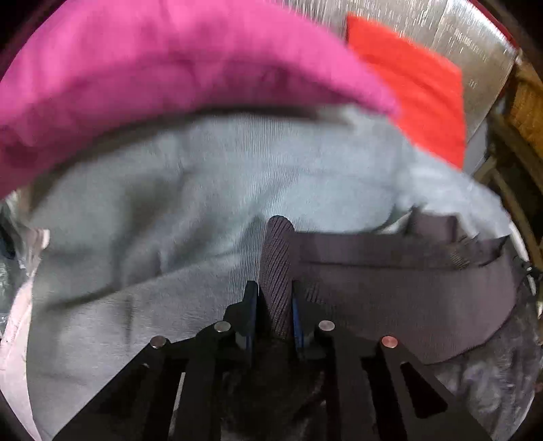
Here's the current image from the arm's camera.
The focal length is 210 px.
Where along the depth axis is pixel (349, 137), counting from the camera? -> Pixel (349, 137) sits about 16.3 centimeters away.
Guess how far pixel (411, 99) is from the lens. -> Roughly 30.6 centimeters.
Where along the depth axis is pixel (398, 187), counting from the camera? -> Around 17.3 centimeters.
